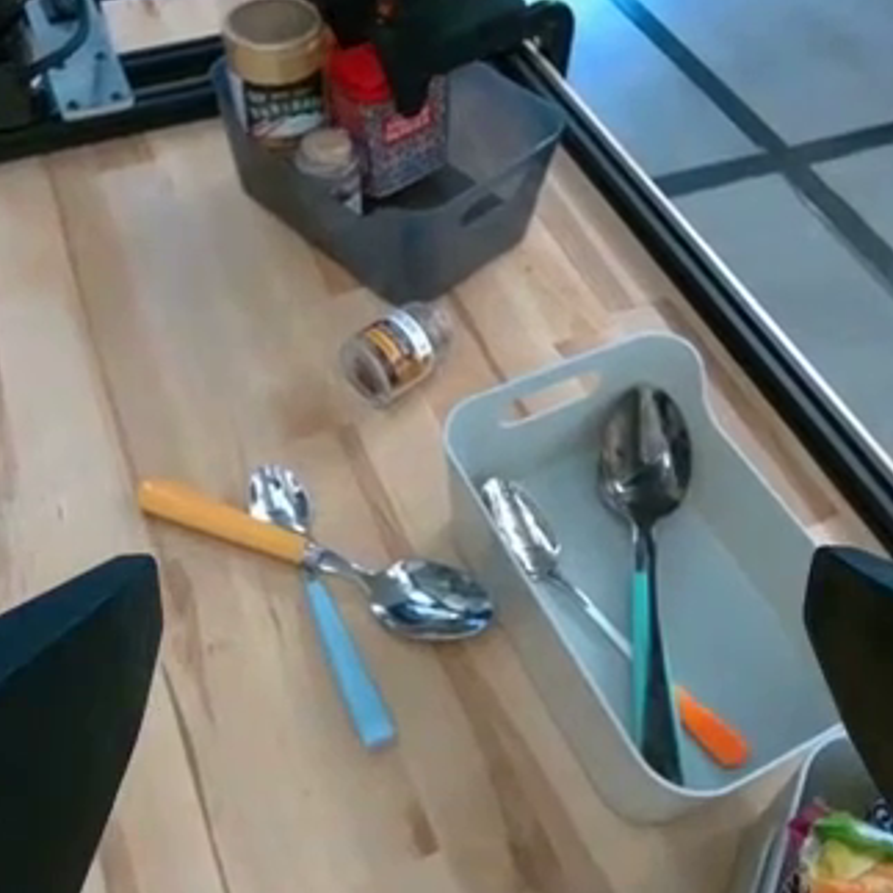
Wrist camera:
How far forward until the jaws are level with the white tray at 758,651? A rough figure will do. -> Roughly 27 centimeters.
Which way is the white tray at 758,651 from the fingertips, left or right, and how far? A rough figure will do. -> About 15 centimeters to the right, I think.
